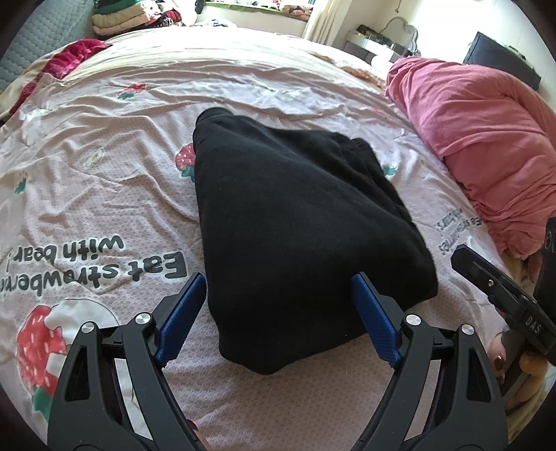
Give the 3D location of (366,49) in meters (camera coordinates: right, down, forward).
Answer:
(1.116, -2.160, 1.871)

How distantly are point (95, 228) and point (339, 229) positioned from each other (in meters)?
0.213

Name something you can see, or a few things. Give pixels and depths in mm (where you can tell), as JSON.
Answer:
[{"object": "pink blanket", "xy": [487, 146]}, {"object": "folded garment", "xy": [299, 239], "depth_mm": 117}, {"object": "pink bedsheet", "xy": [104, 208], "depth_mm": 163}]

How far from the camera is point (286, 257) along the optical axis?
4.29 inches

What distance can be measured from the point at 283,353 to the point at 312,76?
60.4 centimetres

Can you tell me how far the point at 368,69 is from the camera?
3.113ft

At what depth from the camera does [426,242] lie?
234 millimetres

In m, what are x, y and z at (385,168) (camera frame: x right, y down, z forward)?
(0.173, -0.084, 0.306)

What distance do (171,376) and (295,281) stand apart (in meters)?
0.110

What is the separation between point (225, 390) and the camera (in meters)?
0.107

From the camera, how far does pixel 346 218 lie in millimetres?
138

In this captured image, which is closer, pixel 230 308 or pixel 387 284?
pixel 230 308

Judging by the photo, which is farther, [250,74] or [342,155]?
[250,74]

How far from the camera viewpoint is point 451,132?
359 mm

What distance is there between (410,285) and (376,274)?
42 millimetres

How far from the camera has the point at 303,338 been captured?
96 mm

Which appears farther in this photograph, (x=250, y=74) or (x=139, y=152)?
(x=250, y=74)

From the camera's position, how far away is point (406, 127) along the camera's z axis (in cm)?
49.9
